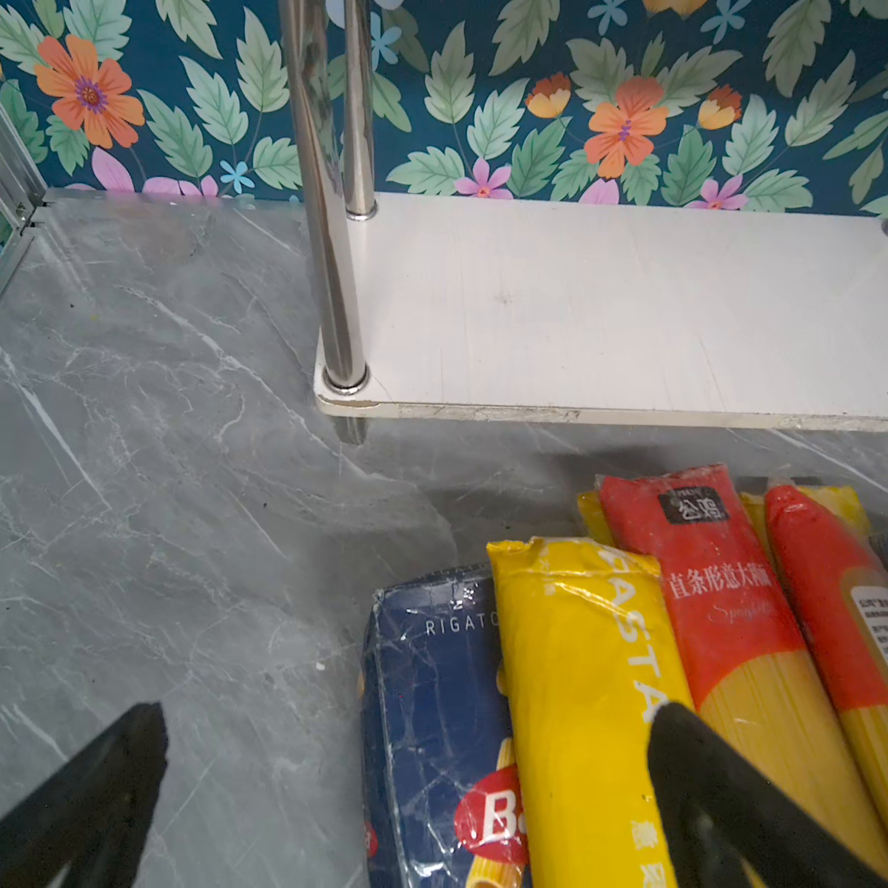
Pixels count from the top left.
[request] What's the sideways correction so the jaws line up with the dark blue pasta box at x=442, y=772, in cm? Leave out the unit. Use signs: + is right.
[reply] 1.6
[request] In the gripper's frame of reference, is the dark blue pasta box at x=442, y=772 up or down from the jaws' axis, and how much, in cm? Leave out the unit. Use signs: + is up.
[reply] -13.2
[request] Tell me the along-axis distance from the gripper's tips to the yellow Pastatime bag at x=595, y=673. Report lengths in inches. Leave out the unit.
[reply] 3.6
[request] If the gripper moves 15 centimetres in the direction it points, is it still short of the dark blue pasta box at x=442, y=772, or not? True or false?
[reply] False
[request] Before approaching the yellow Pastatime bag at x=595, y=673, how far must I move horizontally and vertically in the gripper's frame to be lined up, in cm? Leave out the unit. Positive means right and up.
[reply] 8.3, -9.4
